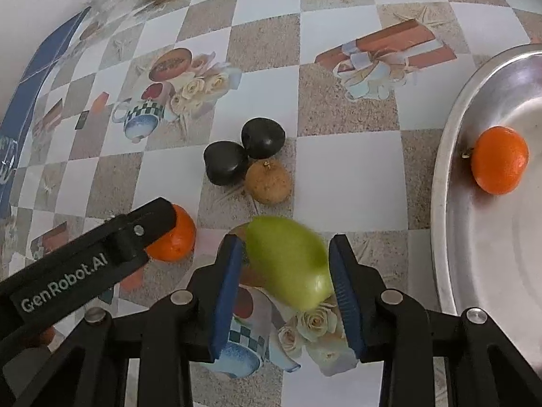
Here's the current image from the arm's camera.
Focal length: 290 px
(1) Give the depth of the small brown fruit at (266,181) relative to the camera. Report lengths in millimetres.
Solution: About 159 mm
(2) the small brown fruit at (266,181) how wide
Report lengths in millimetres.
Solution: About 24 mm
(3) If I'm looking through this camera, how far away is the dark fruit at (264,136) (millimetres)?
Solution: About 173 mm
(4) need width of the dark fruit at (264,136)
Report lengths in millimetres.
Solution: About 26 mm
